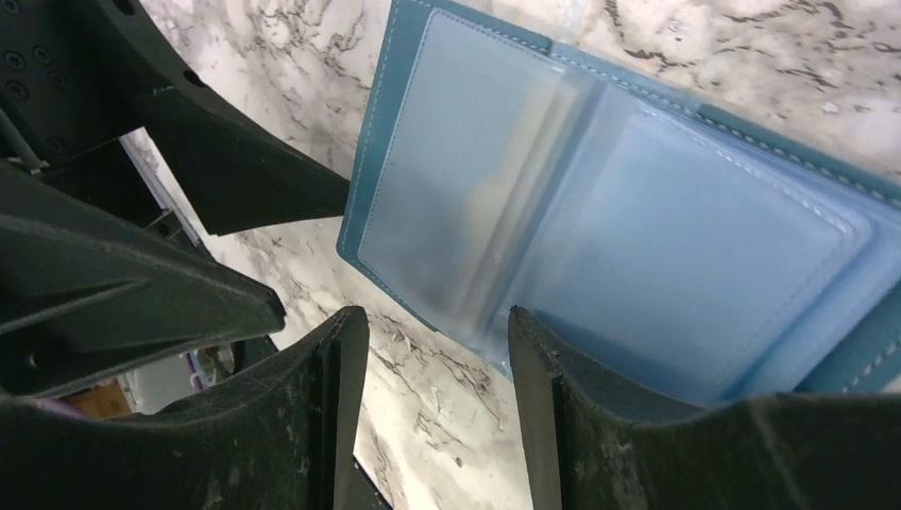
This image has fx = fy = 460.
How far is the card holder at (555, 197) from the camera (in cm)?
13.0
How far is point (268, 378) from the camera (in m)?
0.087
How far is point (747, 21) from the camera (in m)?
0.097
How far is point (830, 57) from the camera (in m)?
0.089
